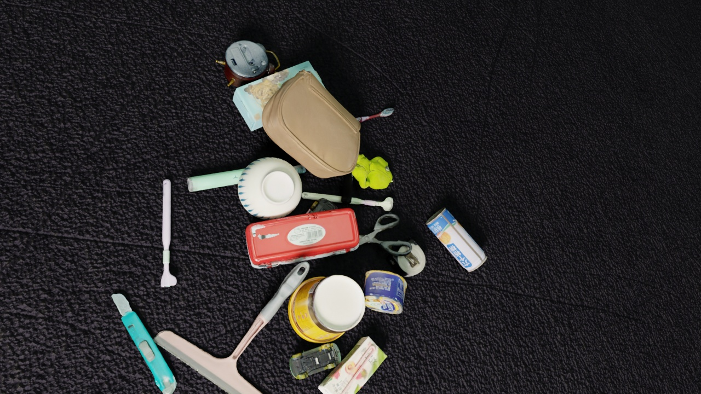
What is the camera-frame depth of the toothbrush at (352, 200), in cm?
99.7
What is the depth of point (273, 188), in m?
0.87
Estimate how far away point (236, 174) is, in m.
0.92
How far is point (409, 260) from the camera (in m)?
0.98
